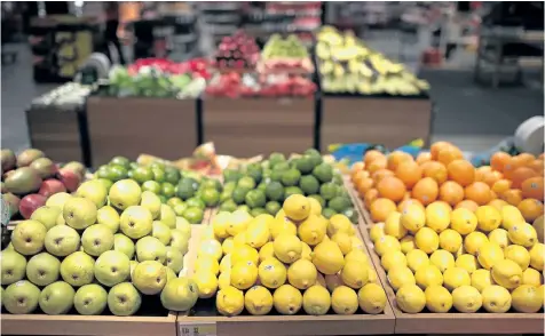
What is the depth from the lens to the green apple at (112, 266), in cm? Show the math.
Edge pixels: (111, 250), (111, 286)
Real size across the line of sight ~ 12.9 cm
Apparent size = 286 - 250 = 36 px
Focal length ~ 540 px
Distance = focal length * real size / apparent size = 540 * 12.9 / 36 = 193.5 cm
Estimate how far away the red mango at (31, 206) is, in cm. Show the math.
Edge pixels: (21, 216), (44, 196)
Real size across the line of sight ~ 13.6 cm
Apparent size = sqrt((44 - 21)**2 + (216 - 196)**2) = 30 px
Distance = focal length * real size / apparent size = 540 * 13.6 / 30 = 244.8 cm
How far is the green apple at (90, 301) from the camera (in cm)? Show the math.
Edge pixels: (73, 299), (107, 299)
Real size across the line of sight ~ 11.9 cm
Apparent size = 107 - 73 = 34 px
Distance = focal length * real size / apparent size = 540 * 11.9 / 34 = 189.0 cm
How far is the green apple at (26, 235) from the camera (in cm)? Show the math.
Edge pixels: (28, 219), (28, 255)
Real size across the line of sight ~ 13.0 cm
Apparent size = 255 - 219 = 36 px
Distance = focal length * real size / apparent size = 540 * 13.0 / 36 = 195.0 cm
